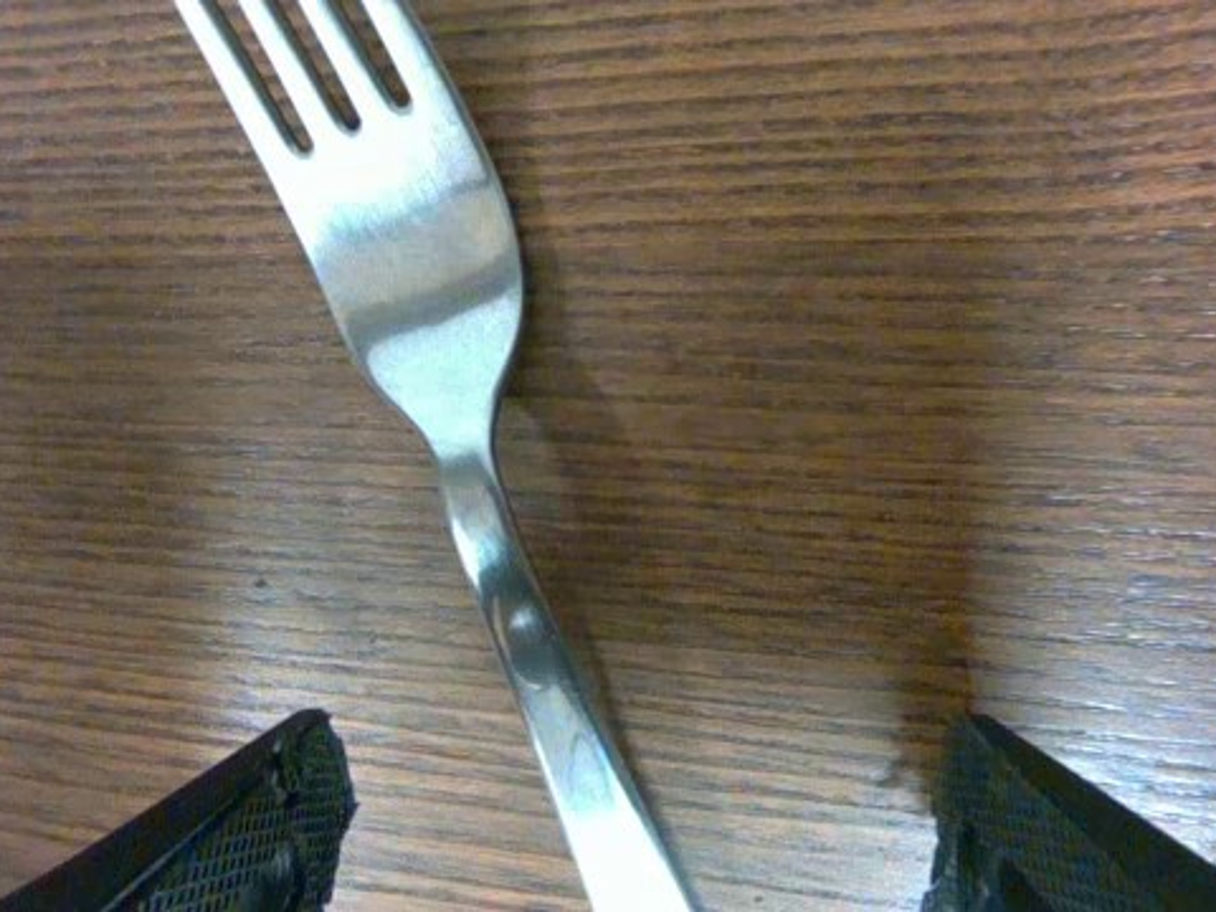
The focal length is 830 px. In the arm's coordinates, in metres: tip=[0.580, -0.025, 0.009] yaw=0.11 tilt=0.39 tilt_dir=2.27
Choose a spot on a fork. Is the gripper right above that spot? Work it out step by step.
Fork: pixel (391, 191)
Where the gripper would land: (648, 721)
Offset right in the image ≈ -0.031 m
Offset up in the image ≈ 0.065 m
Image right, in the arm's axes = (cos(yaw), sin(yaw)) = (cos(0.11), sin(0.11)) = (0.994, 0.110)
Image up, in the arm's axes = (-sin(yaw), cos(yaw)) = (-0.110, 0.994)
Move = offset right · image right + offset up · image up = -0.031 · (0.994, 0.110) + 0.065 · (-0.110, 0.994) = (-0.038, 0.061) m
Target = tip + move = (0.580, -0.025) + (-0.038, 0.061) = (0.542, 0.036) m
Distance to move = √((-0.038)² + 0.061²) = 0.072 m
Lined up (within 0.02 m)? 0.072 ≥ 0.02, so no
